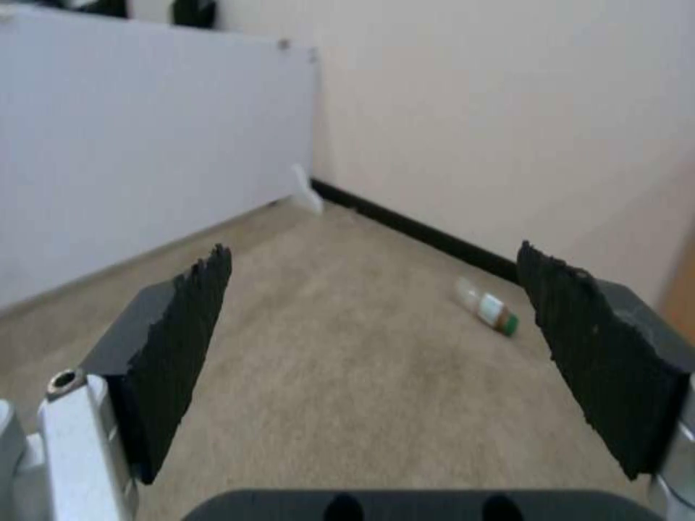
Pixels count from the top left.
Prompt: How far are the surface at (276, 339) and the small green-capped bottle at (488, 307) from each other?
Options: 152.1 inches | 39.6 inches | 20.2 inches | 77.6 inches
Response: 20.2 inches

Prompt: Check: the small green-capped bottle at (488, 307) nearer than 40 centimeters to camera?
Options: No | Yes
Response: No

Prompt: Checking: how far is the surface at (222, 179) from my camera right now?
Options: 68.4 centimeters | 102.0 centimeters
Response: 102.0 centimeters

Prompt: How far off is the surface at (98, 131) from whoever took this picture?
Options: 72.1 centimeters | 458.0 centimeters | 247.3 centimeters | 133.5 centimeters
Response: 72.1 centimeters

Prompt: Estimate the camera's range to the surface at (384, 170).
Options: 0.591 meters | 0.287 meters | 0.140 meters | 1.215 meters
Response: 1.215 meters

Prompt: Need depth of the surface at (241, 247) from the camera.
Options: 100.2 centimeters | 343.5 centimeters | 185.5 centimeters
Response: 100.2 centimeters

